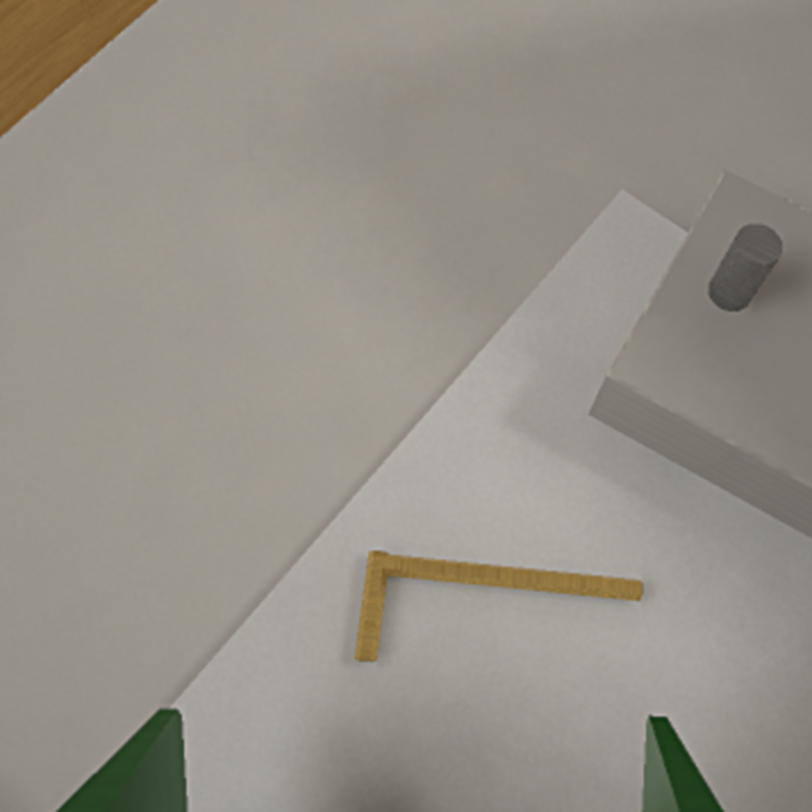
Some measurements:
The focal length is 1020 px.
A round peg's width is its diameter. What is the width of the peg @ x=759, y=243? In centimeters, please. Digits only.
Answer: 0.7
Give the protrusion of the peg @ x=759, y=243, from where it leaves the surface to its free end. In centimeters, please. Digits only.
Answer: 1.5
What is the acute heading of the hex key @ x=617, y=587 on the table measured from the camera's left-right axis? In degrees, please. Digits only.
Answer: 7
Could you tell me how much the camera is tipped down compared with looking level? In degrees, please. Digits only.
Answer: 67
